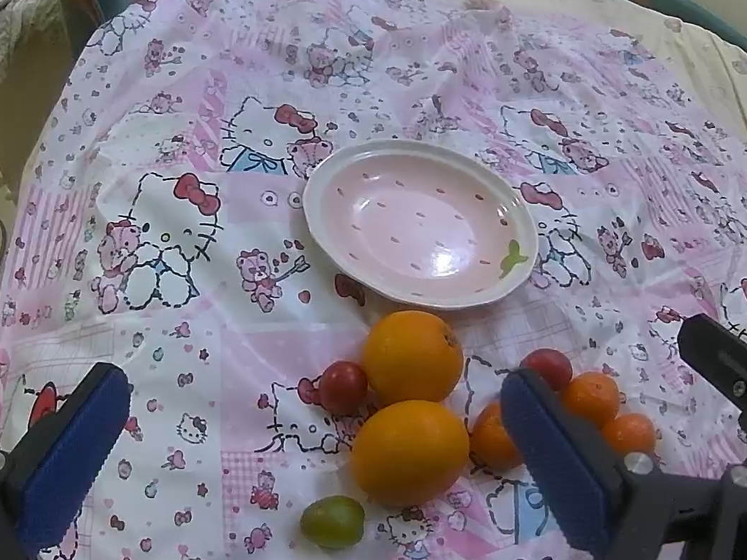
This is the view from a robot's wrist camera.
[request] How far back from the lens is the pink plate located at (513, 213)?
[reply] approximately 36.3 centimeters
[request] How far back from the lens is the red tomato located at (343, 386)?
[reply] approximately 24.4 centimeters
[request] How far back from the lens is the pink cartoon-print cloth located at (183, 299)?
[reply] approximately 27.7 centimeters
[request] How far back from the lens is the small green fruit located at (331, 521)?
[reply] approximately 18.2 centimeters
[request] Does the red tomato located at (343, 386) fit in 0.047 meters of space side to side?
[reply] yes
